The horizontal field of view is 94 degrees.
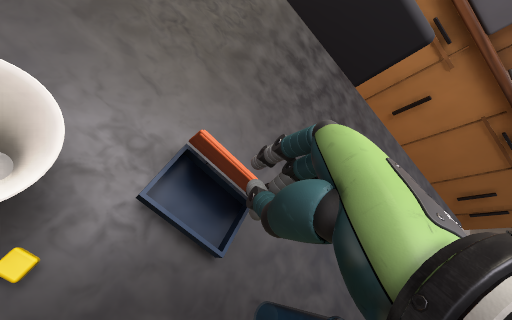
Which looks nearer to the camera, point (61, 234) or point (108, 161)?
point (61, 234)

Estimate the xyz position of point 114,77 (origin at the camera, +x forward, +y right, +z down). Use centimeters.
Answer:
(31.6, -18.7, -10.9)

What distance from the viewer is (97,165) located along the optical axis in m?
0.275

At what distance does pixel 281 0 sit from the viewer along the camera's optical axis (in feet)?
2.046

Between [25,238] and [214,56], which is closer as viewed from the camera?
[25,238]

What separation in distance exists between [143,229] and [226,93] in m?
0.255

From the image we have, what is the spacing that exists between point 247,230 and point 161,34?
33.6cm

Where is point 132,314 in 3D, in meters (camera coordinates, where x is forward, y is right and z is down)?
(0.254, -0.131, 0.164)

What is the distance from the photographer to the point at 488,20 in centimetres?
126.0

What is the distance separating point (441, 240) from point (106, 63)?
0.382 m

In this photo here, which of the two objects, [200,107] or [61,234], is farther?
[200,107]

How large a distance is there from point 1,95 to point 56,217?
0.121 m

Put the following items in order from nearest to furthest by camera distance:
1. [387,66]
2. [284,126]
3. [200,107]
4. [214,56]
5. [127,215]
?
1. [127,215]
2. [200,107]
3. [214,56]
4. [284,126]
5. [387,66]

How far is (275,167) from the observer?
436 millimetres

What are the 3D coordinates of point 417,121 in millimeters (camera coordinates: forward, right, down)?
(1824, 1233, -294)

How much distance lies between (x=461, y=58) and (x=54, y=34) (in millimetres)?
1936

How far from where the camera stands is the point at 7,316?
8.04 inches

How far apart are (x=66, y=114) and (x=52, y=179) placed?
0.076 metres

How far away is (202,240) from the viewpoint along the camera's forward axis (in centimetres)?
29.8

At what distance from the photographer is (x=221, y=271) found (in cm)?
32.3

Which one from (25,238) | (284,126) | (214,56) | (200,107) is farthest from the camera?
(284,126)

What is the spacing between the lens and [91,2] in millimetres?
328

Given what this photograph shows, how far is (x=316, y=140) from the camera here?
0.414ft
